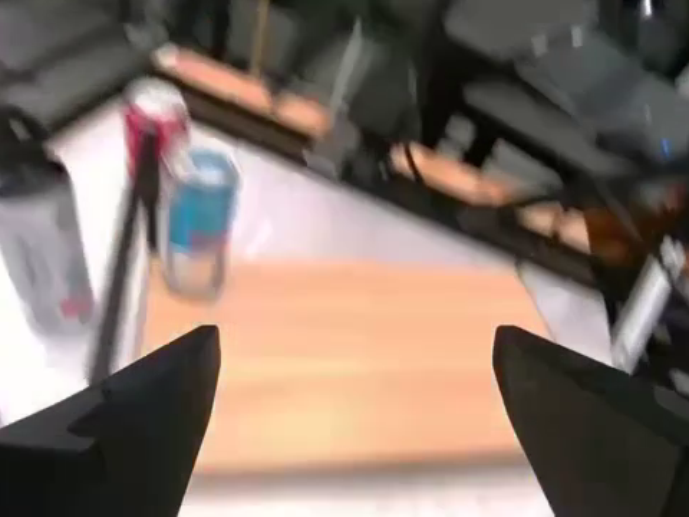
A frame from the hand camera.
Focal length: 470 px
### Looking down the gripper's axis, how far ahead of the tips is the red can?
About 15.0 inches along the axis.

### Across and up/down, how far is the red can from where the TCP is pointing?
The move is 6.5 inches to the left and 1.5 inches up.

